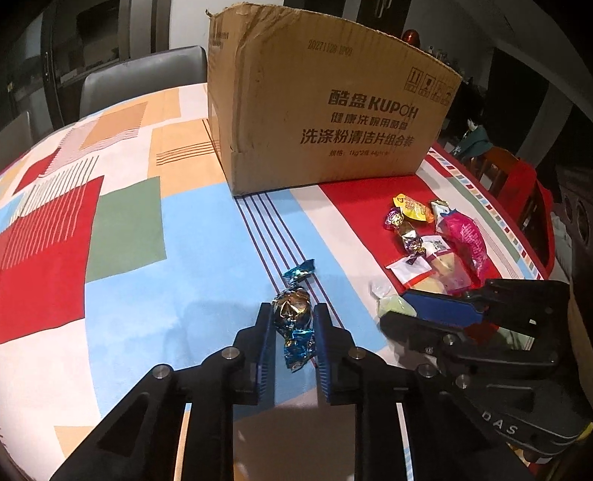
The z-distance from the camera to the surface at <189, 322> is 117 mm.
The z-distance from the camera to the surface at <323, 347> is 83 mm.
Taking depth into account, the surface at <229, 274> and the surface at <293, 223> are 63 mm apart.
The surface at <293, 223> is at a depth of 177 mm.
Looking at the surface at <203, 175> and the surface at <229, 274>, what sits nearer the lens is the surface at <229, 274>.
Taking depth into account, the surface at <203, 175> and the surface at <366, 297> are 177 mm apart.
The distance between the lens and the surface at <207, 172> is 204 mm.
